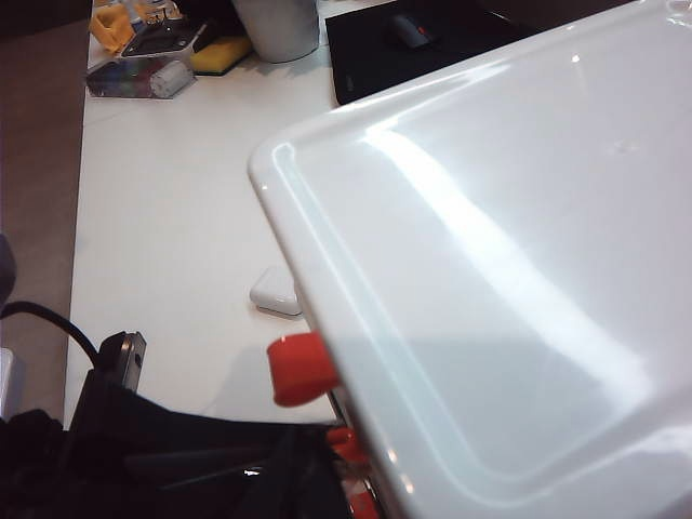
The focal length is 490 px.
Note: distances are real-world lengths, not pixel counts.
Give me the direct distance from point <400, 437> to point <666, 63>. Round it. 0.13 metres.
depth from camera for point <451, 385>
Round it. 0.08 metres.
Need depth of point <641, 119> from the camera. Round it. 0.12 metres.
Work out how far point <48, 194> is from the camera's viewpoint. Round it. 2.15 metres.
